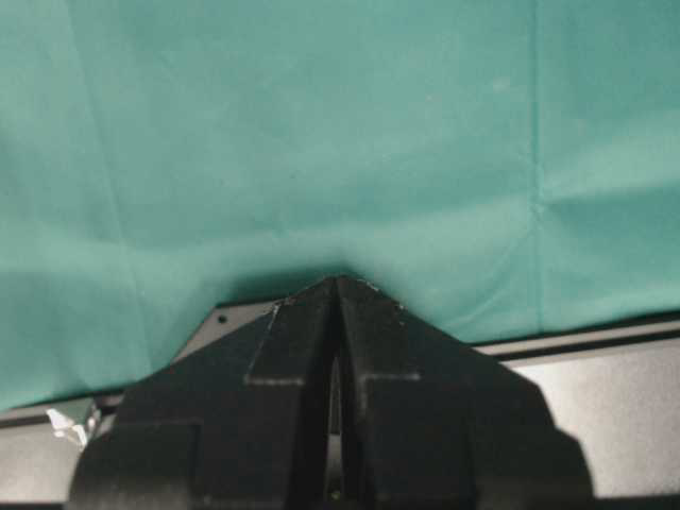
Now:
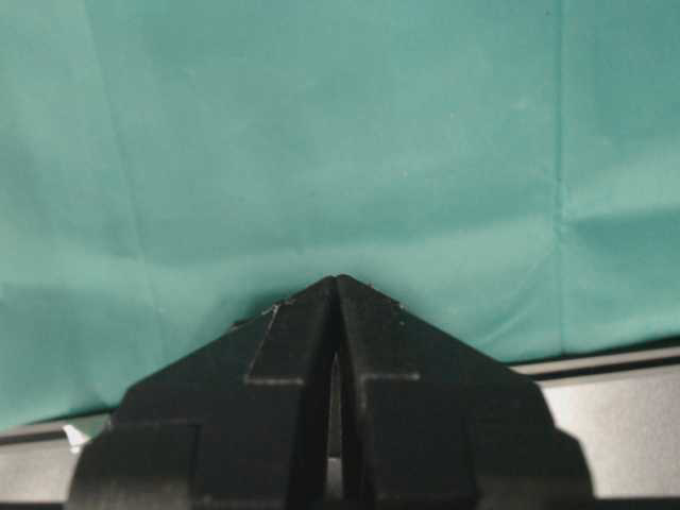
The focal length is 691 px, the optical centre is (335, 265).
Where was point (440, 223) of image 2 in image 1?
[419, 205]
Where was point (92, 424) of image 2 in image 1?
[76, 407]
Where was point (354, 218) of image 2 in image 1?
[334, 200]
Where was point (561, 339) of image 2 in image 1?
[539, 316]
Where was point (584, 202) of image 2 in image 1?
[561, 183]
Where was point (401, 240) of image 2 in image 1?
[381, 222]
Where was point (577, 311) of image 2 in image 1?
[554, 291]
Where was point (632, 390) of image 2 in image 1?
[609, 368]
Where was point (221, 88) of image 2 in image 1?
[201, 71]
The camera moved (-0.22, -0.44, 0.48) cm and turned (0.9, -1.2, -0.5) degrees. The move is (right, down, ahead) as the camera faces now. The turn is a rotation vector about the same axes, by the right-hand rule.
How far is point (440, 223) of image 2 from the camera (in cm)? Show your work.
Match in image 1: (419, 205)
Lens distortion: small
With the camera's turn undone = (419, 205) rotated by (-0.9, 1.2, 0.5) degrees = (434, 217)
Disparity in x = 434 − 440 = -6 px, too small to triangulate
Depth by eye ≈ 40.0 cm
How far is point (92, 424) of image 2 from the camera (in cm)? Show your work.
Match in image 1: (76, 407)
Lens distortion: small
With the camera's turn undone = (76, 407) rotated by (-0.9, 1.2, 0.5) degrees = (90, 415)
Disparity in y = 415 − 424 = -9 px, too small to triangulate
Depth by eye ≈ 42.2 cm
